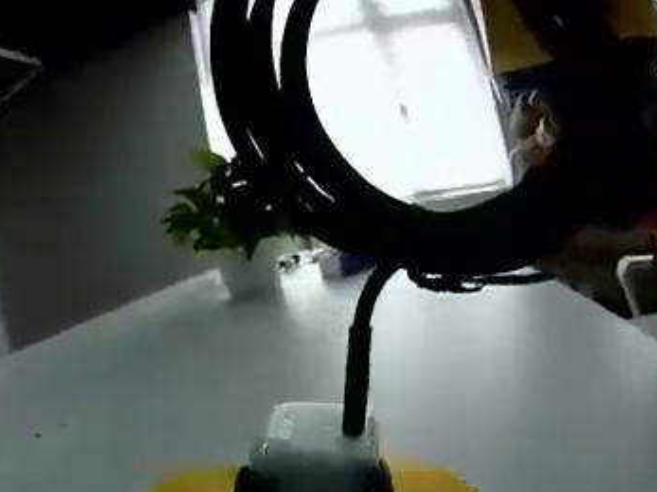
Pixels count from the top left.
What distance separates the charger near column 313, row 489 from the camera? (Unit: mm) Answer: 92
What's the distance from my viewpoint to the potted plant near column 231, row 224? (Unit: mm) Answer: 848
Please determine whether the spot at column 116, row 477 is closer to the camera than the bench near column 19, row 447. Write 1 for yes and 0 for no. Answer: 1
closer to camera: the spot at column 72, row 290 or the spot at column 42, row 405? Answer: spot at column 42, row 405
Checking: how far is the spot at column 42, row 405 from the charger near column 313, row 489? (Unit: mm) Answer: 490
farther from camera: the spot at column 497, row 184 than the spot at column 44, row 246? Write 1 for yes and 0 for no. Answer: 0
